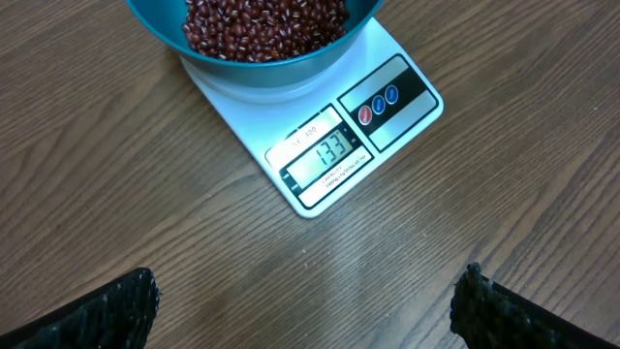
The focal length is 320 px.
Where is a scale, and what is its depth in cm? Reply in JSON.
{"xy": [322, 127], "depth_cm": 24.7}
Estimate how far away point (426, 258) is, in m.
0.250
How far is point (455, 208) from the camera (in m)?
0.258
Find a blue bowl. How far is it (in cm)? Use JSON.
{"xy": [160, 14], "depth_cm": 20.4}
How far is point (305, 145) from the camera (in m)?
0.244
